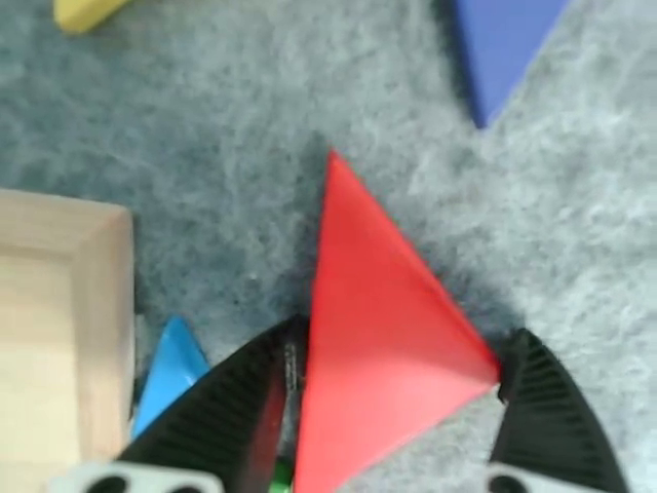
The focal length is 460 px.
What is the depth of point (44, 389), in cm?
12.0
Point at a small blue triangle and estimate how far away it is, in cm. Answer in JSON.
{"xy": [503, 33], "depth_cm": 8.5}
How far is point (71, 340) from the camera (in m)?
0.115
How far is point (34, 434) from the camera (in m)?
0.125
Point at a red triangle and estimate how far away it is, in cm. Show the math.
Location: (397, 358)
Opposite edges: (311, 322), (482, 339)
Span in pixels = sqrt((482 - 311)**2 + (339 - 322)**2) = 172 px
Physical span ~ 4.0 cm
Distance = focal length * physical span / span in pixels = 460 * 4.0 / 172 = 10.7 cm
